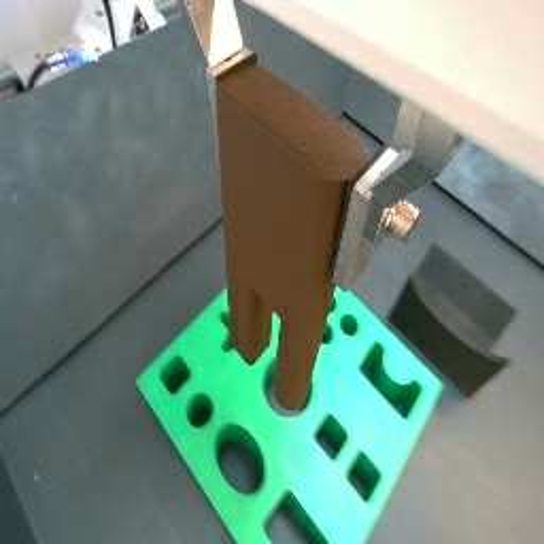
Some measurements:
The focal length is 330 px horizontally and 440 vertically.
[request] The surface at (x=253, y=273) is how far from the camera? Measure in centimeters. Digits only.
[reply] 18.2
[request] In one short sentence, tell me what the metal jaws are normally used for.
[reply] They are normally used for gripping and holding objects.
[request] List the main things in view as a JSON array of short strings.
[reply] ["brown two-pronged piece", "metal gripper jaws", "green board with shaped holes", "dark grey block with a curved side", "grey surface and walls"]
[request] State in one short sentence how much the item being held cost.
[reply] I can't tell from the photo how much it cost.
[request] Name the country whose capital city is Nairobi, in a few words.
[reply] Kenya
